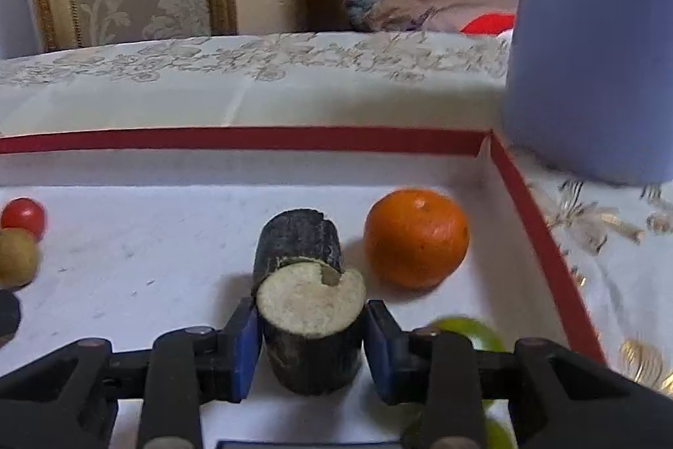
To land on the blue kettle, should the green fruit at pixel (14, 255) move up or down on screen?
up

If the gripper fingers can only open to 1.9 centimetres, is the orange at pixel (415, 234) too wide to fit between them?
yes

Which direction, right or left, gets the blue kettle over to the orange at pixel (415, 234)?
left

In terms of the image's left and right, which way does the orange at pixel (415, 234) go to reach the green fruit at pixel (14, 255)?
left

